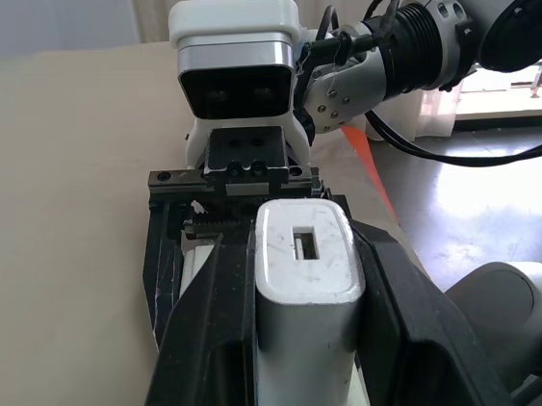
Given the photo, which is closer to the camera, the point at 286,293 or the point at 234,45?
the point at 286,293

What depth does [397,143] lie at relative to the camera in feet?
1.07

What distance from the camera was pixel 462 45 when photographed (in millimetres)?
247

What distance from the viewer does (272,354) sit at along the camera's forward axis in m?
0.08

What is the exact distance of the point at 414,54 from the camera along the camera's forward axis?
24.9 centimetres

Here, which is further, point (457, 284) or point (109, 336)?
point (457, 284)

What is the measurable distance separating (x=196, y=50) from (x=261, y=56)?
0.02 meters

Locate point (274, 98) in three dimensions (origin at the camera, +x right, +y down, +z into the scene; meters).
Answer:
(0.002, -0.043, 0.155)

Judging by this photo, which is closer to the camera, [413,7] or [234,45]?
[234,45]

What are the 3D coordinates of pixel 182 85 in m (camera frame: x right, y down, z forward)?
(-0.033, -0.044, 0.140)

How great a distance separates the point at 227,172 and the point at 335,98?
0.12 meters

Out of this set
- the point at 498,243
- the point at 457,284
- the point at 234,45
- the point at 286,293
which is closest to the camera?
the point at 286,293

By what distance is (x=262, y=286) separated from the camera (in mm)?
74

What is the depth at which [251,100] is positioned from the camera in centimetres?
15.5

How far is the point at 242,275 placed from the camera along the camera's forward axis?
0.07 m

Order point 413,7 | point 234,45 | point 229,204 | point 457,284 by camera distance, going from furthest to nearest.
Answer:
1. point 457,284
2. point 413,7
3. point 229,204
4. point 234,45

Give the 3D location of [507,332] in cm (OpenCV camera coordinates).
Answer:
(18.8, 10.3, 30.2)

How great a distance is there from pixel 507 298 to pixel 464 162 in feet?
0.39

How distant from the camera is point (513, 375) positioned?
0.30 metres

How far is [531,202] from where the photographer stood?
1571 millimetres

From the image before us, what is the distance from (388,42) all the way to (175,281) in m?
0.20

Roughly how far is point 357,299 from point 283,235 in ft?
0.07

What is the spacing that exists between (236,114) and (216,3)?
4.7 centimetres
